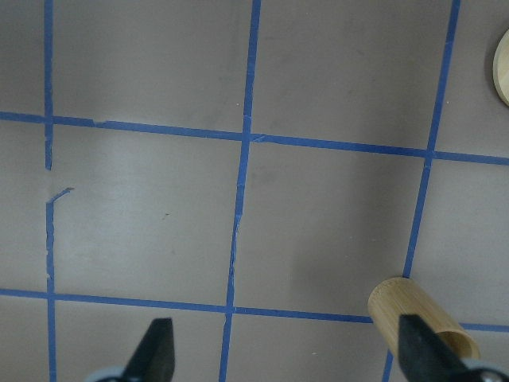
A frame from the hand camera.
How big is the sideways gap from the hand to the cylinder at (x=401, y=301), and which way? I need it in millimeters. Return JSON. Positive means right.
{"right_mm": 166}
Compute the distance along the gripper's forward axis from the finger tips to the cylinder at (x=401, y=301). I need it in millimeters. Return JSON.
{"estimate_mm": 285}
